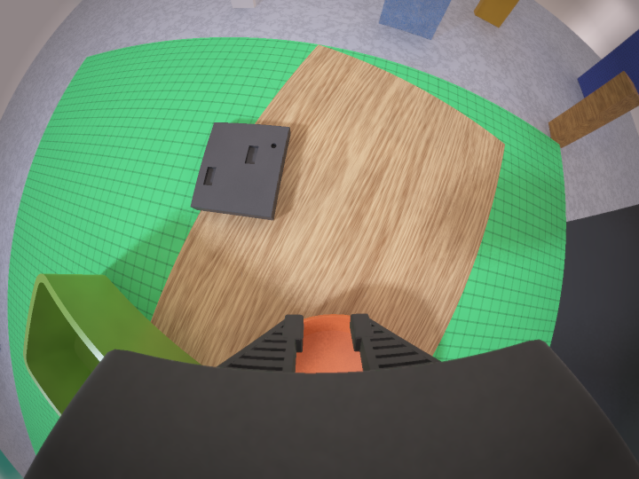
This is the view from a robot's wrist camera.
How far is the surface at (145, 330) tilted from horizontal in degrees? About 90 deg.
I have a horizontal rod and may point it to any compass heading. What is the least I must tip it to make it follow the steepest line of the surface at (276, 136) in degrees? About 0 deg.
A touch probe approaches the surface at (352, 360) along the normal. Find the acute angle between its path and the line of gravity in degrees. About 0 deg.
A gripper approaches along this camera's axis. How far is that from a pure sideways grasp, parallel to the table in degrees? About 83 deg.
